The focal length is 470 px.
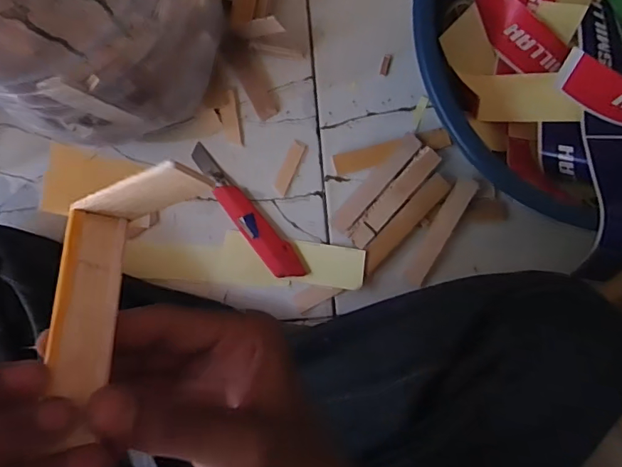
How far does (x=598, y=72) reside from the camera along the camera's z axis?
410mm

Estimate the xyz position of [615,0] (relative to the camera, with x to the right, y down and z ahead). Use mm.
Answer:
(282, -215, 441)

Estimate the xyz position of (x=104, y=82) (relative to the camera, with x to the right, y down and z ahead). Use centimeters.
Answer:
(-16.4, -12.0, 38.4)

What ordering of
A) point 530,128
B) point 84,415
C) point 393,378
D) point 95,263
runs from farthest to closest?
point 530,128 → point 393,378 → point 95,263 → point 84,415

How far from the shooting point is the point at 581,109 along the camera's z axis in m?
0.424

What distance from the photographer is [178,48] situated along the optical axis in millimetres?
409

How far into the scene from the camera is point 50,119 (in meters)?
0.419

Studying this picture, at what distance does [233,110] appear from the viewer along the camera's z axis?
536mm

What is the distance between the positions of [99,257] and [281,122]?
0.376 metres

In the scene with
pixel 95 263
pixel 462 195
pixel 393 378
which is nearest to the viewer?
pixel 95 263

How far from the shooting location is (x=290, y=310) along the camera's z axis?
0.520m

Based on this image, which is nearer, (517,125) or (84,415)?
(84,415)

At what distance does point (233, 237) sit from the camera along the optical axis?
524mm

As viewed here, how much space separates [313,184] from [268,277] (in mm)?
116

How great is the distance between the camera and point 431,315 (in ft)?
1.201

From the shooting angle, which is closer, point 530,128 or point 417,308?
point 417,308

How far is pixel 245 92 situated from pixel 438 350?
1.146 feet

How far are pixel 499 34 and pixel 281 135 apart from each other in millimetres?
240

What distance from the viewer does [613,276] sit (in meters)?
0.412

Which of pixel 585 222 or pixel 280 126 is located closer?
pixel 585 222

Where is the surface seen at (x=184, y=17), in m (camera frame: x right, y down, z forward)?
(-0.105, -0.179, 0.401)

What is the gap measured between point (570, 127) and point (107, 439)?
439 mm

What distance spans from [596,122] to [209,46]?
35.7cm
